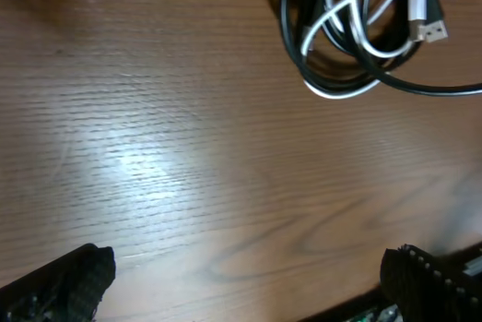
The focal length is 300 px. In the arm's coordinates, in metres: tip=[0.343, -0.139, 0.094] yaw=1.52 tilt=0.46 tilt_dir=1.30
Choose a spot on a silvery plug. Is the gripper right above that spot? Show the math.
Silvery plug: pixel (417, 10)
Going straight down, the gripper lands at: (171, 128)
Offset right in the picture ≈ 0.149 m
Offset up in the picture ≈ 0.061 m
Picture right, in the arm's axes = (cos(yaw), sin(yaw)) = (cos(1.52), sin(1.52)) = (0.051, 0.999)
Picture up, in the arm's axes = (-sin(yaw), cos(yaw)) = (-0.999, 0.051)
Move = offset right * picture right + offset up * picture up = 0.149 * (0.051, 0.999) + 0.061 * (-0.999, 0.051) = (-0.053, 0.152) m
Goal = tip + move = (0.343, -0.139) + (-0.053, 0.152) = (0.290, 0.013) m
Length of the move = sqrt((-0.053)^2 + 0.152^2) = 0.161 m
Lined up (within 0.02 m)? 0.161 >= 0.02, so no
